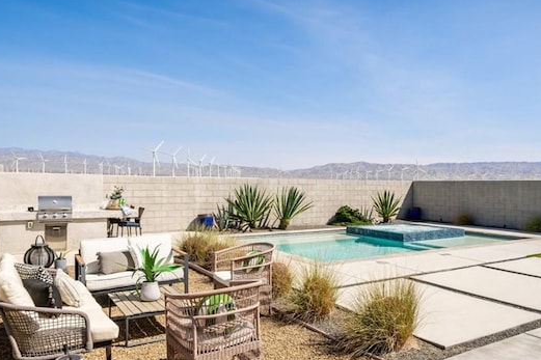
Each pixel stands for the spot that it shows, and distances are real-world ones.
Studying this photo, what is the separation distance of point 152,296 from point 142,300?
11 centimetres

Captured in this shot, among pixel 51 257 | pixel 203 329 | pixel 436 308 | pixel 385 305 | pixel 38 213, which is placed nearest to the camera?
pixel 203 329

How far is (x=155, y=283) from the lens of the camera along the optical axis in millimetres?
4419

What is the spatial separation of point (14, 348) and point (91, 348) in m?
0.54

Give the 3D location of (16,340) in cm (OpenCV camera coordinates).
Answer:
(-195, 124, 317)

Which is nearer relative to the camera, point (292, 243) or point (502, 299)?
point (502, 299)

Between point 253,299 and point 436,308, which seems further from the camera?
point 436,308

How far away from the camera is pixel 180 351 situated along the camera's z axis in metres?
3.02

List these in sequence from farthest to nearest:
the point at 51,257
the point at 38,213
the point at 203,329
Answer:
the point at 38,213 → the point at 51,257 → the point at 203,329

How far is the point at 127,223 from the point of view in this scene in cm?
942

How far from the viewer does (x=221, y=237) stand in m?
8.57

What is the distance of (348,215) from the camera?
1521cm

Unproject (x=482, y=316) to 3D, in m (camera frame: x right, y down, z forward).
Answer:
(2.45, 1.59, 4.57)

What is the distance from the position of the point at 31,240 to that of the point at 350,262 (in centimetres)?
655

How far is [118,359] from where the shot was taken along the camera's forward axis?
3.72 m

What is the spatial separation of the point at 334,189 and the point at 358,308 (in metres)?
11.8

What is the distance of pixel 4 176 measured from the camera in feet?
30.2

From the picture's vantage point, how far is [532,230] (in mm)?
12974

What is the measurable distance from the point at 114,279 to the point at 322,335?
2.68m

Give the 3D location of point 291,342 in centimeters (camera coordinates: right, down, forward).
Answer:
(21, 163, 401)

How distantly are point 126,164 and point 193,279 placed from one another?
24.6 feet

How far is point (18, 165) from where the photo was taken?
11530 mm
